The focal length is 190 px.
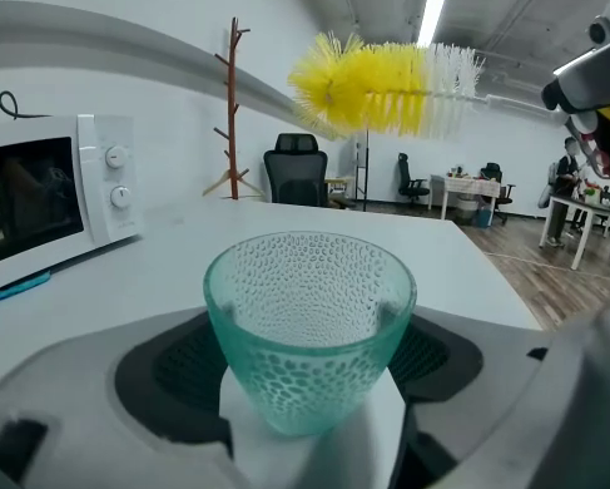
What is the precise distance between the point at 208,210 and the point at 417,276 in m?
0.588

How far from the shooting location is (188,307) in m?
0.184

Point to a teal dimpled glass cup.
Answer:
(310,326)

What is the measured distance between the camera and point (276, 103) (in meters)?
1.394

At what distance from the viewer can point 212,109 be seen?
33.51 inches

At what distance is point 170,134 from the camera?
0.685m

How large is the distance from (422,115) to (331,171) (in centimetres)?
321.5

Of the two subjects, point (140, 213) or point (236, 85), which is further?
point (236, 85)

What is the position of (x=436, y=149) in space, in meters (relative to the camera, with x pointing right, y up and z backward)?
(2.648, 1.797, -3.006)

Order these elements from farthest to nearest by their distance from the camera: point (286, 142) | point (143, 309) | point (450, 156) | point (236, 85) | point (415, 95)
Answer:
point (450, 156)
point (286, 142)
point (236, 85)
point (143, 309)
point (415, 95)

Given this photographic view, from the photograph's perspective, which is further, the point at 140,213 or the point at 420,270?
the point at 140,213

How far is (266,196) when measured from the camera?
1.514 meters

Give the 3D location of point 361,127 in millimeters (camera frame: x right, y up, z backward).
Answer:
(38, 77, -107)

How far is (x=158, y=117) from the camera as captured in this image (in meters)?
0.597

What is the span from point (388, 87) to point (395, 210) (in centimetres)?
374.0

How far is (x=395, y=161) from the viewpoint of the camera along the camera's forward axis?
339.0 centimetres

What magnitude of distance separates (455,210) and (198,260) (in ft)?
13.189

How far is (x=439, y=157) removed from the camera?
304.3cm
